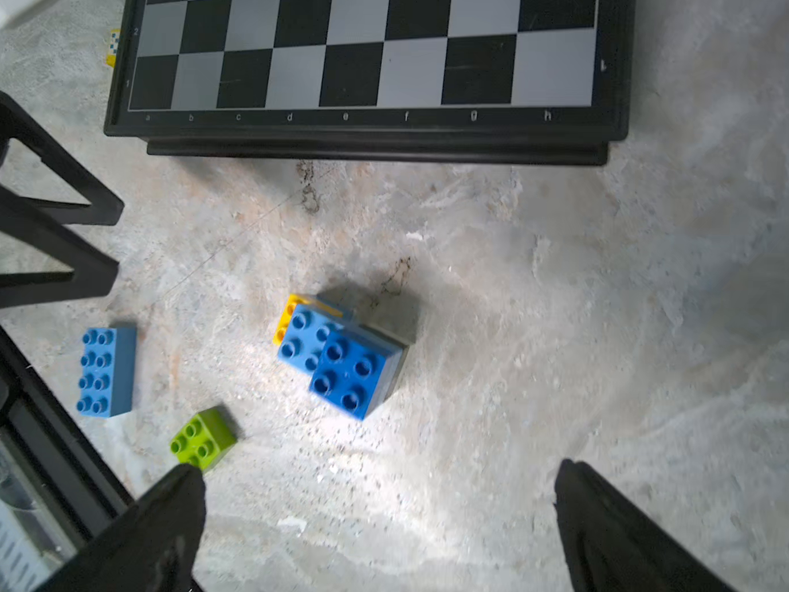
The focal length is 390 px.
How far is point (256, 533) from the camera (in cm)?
28.0
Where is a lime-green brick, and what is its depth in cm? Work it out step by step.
Position in the image: (200, 442)
Edges: (186, 424), (220, 457)
Apparent span = √((220 − 186)² + (457 − 424)²) = 47 px
True span ≈ 3.4 cm
Distance = focal length × true span ÷ apparent span = 390 × 3.4 ÷ 47 = 28.2 cm
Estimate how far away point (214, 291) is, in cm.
30.1
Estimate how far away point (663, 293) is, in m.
0.224
